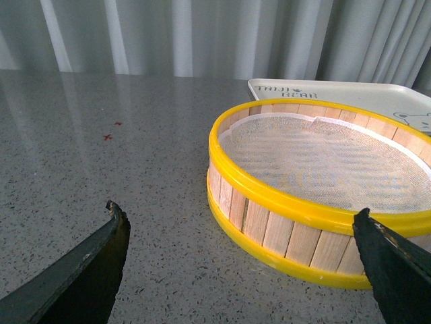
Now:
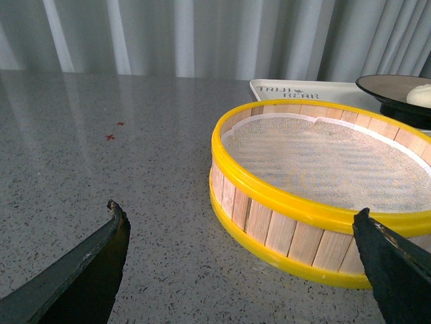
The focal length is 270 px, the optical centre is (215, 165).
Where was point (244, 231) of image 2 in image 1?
[242, 232]
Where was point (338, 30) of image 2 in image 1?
[336, 29]
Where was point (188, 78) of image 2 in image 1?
[186, 78]
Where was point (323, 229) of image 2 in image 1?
[321, 230]
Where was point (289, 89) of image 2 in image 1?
[287, 88]
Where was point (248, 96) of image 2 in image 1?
[247, 96]
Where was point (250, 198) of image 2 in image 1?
[247, 199]
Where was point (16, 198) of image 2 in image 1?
[12, 198]
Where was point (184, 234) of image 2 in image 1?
[181, 235]
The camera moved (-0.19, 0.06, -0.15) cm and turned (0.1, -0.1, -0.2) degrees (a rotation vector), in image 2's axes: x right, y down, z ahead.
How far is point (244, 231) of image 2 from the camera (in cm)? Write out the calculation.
In image 1: (242, 232)
Lens distortion: small
Corrected for the turn = (242, 232) rotated by (-0.1, 0.1, 0.2) degrees = (242, 233)
Disparity in x = 242 − 244 = -2 px, too small to triangulate
Depth by eye ≈ 21.7 cm
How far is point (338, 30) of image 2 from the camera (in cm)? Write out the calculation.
In image 1: (336, 29)
Lens distortion: small
Corrected for the turn = (336, 29) rotated by (-0.1, 0.1, 0.2) degrees = (337, 30)
Disparity in x = 337 − 338 = -1 px, too small to triangulate
Depth by eye ≈ 64.2 cm
